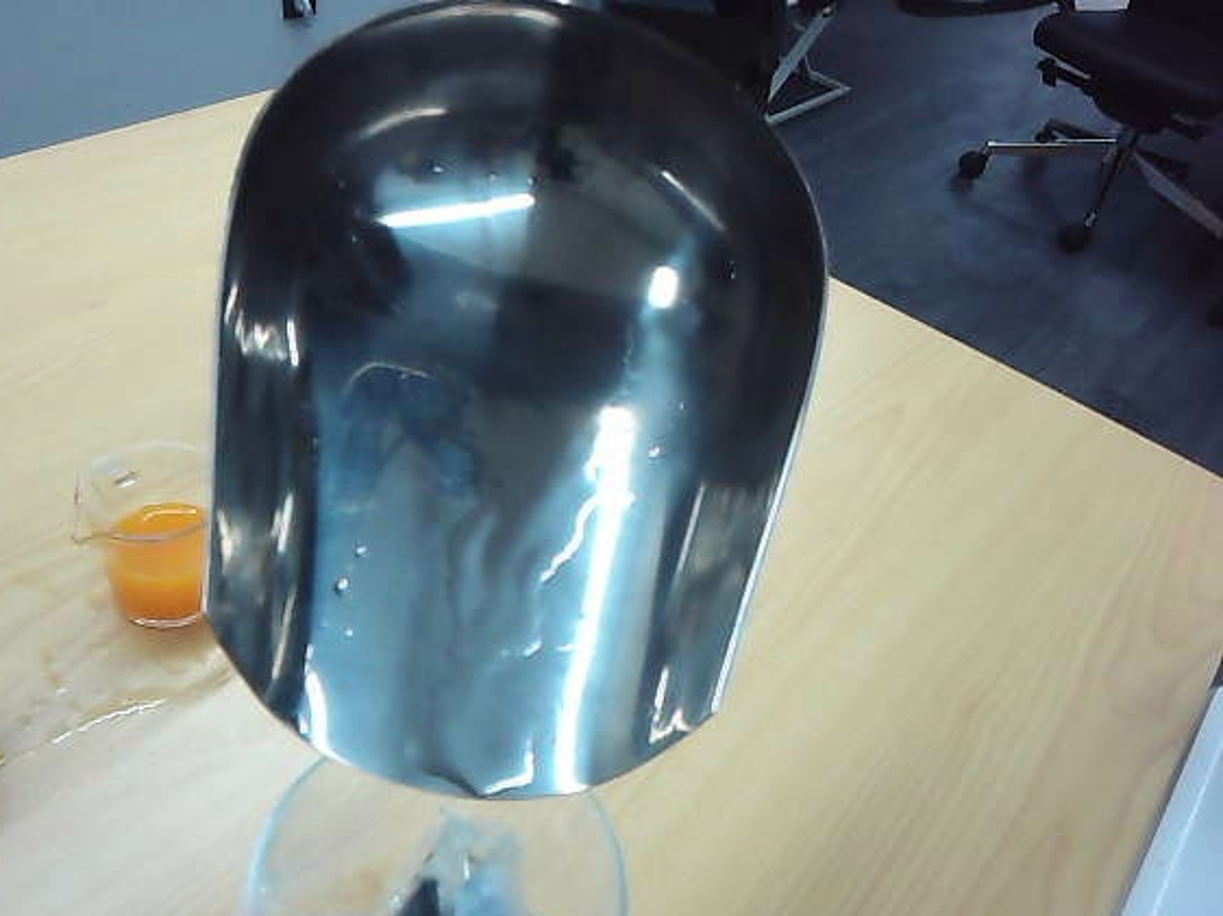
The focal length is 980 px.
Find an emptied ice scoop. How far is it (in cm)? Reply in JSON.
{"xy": [475, 549], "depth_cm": 18.8}
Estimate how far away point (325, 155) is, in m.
0.204
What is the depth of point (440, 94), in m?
0.210
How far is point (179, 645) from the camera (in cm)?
43.3
